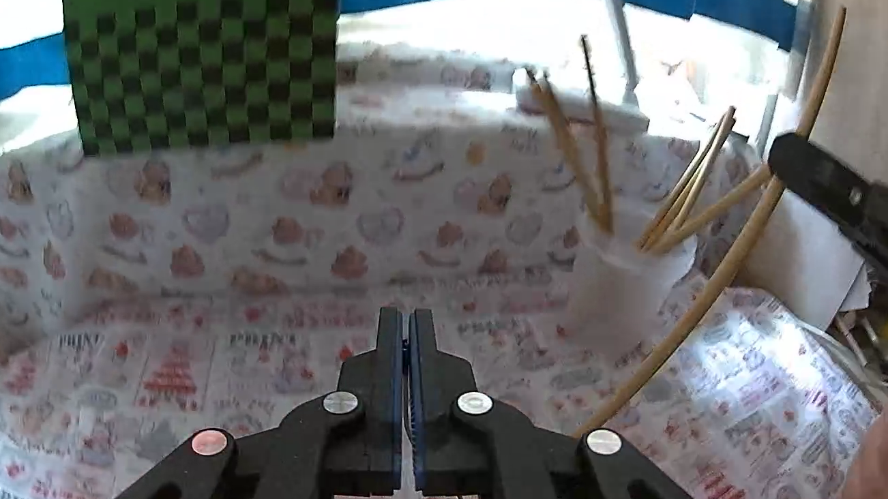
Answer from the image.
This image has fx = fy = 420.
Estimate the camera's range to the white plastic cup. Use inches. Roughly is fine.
approximately 10 inches
